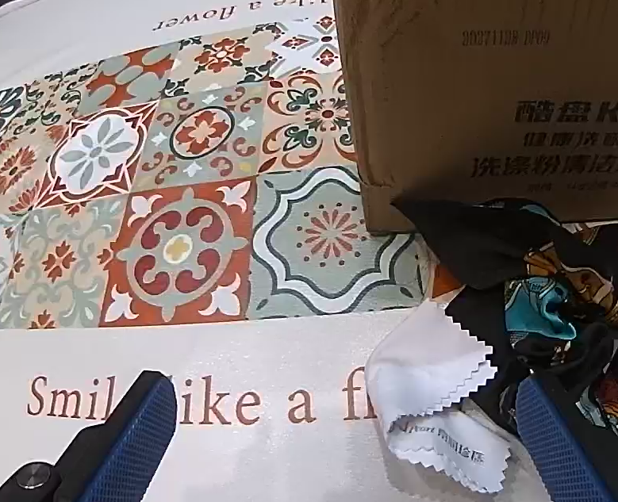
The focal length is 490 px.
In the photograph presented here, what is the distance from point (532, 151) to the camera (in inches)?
7.94

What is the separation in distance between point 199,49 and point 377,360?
33.2 centimetres

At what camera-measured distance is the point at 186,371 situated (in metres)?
0.247

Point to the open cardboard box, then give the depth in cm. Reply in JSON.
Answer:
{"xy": [575, 102], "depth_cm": 17.3}

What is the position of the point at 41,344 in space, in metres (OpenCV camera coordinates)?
(-0.169, 0.059, 0.271)

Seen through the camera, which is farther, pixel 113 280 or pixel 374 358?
pixel 113 280

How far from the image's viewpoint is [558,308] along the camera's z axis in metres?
0.186

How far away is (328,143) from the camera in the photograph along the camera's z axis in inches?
12.47

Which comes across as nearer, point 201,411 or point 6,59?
point 201,411

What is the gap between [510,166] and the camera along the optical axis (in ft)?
0.693

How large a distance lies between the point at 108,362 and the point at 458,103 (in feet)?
0.738

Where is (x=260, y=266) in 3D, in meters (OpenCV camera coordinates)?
(-0.027, 0.009, 0.274)

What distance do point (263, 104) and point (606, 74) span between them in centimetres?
24.8

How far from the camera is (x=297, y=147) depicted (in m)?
0.318

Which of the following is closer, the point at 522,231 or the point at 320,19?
the point at 522,231

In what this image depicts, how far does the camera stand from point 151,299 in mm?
274

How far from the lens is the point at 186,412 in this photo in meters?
0.234

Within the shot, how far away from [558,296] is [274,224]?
16.6 centimetres

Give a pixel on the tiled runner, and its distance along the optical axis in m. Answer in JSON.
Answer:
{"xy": [159, 182], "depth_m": 0.325}

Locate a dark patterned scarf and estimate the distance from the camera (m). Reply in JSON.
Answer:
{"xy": [596, 327], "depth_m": 0.177}

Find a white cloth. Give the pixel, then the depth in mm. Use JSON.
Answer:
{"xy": [434, 406], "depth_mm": 195}
